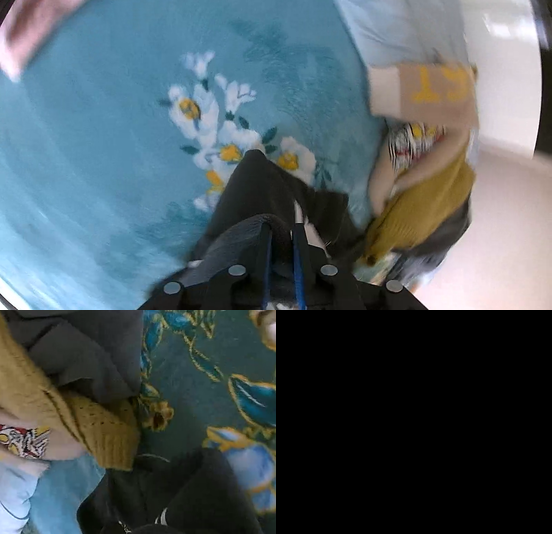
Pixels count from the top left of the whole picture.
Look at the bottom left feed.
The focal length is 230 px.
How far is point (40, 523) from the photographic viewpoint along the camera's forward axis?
23.75 inches

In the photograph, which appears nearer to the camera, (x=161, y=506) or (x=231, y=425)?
(x=231, y=425)

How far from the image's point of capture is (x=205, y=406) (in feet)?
0.63

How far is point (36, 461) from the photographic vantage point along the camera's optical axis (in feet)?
1.35

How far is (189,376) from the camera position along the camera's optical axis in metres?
0.20

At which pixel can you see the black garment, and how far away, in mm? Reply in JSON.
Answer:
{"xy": [193, 490], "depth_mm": 182}

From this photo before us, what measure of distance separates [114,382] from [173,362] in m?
0.06

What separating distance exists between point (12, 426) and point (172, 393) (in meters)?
0.27

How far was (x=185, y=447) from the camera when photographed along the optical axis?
0.707 ft

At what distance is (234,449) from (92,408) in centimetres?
13.4

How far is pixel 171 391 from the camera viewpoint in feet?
0.70

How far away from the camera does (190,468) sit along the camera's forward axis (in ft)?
0.66

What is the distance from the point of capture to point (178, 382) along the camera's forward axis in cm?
20.6

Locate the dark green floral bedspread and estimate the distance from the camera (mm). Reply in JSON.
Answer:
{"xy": [212, 396], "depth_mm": 187}

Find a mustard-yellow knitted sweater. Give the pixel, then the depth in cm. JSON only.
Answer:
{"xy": [25, 385], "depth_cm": 20.6}

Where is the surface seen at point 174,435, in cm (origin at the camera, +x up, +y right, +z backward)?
(-1.2, 3.4, -22.2)

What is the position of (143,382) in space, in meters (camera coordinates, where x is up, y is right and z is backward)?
(0.040, 0.006, -0.233)

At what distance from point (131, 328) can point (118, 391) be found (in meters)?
0.06

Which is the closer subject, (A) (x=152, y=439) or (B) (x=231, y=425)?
(B) (x=231, y=425)
